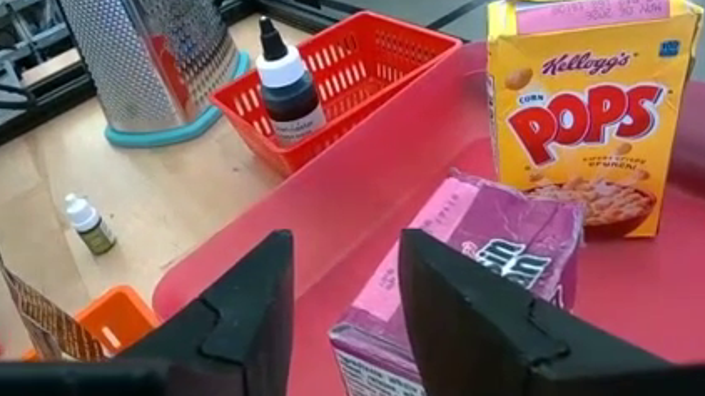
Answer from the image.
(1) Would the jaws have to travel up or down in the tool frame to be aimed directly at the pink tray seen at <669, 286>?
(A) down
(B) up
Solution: (A) down
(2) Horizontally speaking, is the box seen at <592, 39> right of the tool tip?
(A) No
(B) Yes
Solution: (B) Yes
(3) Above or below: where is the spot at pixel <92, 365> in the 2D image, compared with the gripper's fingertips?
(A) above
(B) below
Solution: (B) below
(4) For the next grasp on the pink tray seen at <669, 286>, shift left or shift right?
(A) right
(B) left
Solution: (A) right
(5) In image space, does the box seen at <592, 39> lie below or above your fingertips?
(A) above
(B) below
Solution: (A) above
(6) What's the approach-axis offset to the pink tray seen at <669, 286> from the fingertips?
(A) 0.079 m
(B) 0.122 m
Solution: (B) 0.122 m
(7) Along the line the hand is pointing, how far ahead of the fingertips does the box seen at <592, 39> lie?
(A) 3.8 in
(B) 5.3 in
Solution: (B) 5.3 in
